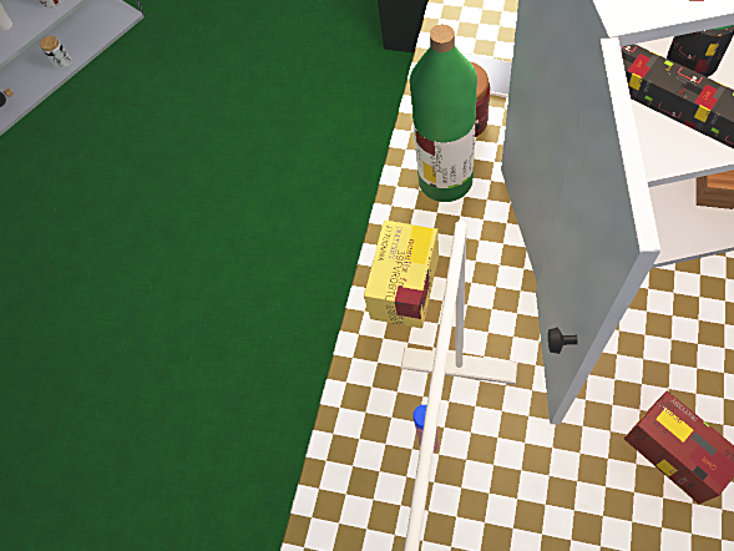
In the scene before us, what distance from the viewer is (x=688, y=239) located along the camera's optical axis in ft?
3.22

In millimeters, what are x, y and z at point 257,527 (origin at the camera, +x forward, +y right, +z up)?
(1738, -269, -626)

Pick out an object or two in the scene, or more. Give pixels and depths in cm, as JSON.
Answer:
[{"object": "box", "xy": [686, 449], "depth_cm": 79.7}, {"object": "block", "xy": [720, 188], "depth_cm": 95.5}, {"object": "bottle", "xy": [444, 117], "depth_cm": 88.8}]

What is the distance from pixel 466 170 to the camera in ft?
3.33

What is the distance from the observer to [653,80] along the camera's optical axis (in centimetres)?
76.5

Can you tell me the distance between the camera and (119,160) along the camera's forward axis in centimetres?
228.6

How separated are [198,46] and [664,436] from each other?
2153 mm

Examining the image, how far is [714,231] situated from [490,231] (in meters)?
0.33

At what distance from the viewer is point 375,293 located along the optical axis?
927mm

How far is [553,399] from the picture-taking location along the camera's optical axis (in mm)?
861

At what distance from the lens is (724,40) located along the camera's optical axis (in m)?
0.75

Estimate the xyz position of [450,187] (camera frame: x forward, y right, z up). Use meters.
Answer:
(1.037, 0.128, 0.133)

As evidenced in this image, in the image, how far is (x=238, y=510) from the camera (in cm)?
176.2
